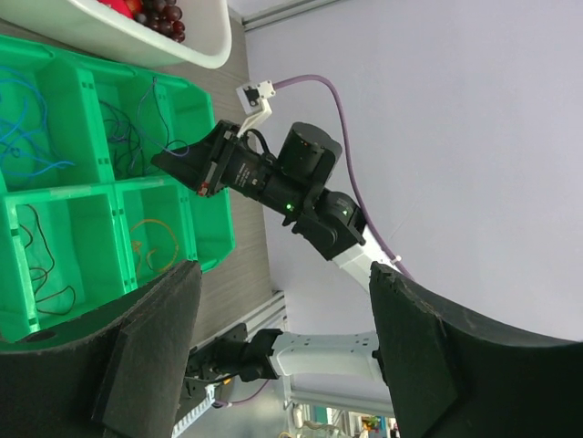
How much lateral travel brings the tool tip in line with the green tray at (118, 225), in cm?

20.8 left

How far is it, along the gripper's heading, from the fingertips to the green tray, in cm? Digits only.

19.5

